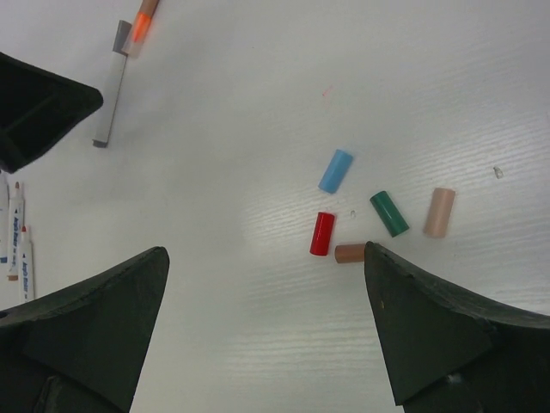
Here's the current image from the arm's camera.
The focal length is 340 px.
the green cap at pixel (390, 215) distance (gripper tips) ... 10.9 cm.
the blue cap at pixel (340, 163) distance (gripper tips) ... 11.3 cm.
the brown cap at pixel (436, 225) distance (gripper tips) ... 12.3 cm.
